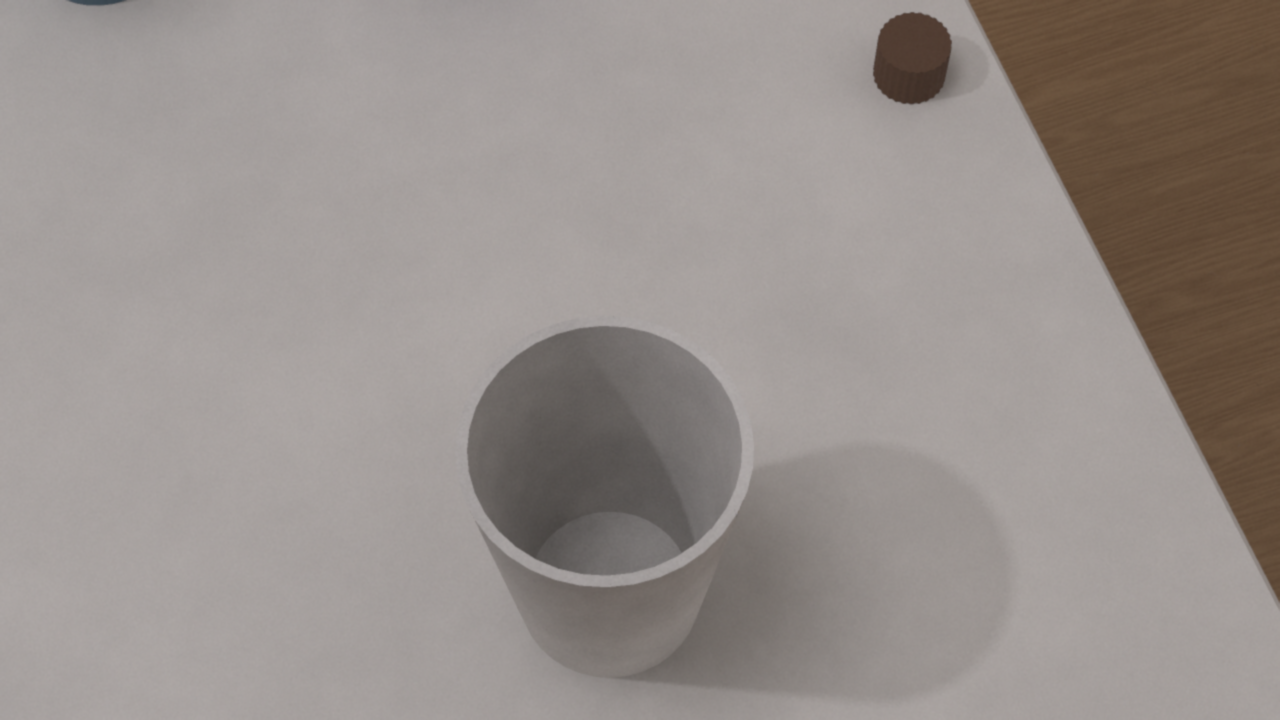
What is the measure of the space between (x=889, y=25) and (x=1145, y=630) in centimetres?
21.0

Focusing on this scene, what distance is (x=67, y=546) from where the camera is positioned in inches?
26.33

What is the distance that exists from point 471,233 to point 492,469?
133 mm

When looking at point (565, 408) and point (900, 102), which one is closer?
point (565, 408)

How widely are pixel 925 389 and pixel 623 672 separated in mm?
130

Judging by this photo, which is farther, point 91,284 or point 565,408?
point 91,284

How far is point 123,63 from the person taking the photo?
0.747 metres

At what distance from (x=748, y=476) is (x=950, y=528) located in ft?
0.397

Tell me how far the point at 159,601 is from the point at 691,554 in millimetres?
183

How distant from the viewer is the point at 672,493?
0.646 meters

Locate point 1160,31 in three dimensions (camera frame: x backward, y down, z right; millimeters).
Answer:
(-1571, -226, 358)

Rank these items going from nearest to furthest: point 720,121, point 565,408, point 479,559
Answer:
point 565,408, point 479,559, point 720,121

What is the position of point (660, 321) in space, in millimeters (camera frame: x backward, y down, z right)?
(-703, -12, 6)

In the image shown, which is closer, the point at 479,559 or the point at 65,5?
the point at 479,559

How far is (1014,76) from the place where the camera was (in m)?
1.554

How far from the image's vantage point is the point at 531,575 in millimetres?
565

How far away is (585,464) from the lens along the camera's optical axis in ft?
2.118

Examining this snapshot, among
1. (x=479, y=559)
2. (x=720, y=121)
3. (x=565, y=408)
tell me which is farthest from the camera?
(x=720, y=121)

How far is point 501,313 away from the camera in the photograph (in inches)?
27.72

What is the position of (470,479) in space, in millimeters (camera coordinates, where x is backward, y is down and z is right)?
(-570, 30, -42)

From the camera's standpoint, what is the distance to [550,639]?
627 millimetres

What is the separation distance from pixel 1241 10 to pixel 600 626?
43.96 inches

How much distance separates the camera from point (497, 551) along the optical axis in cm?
56.9
